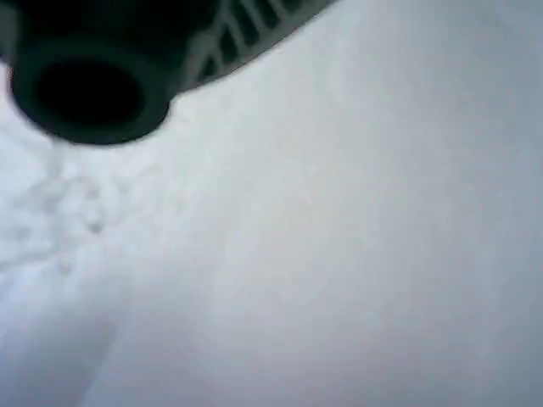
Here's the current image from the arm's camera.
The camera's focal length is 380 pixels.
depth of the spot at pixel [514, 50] around 15.1 cm
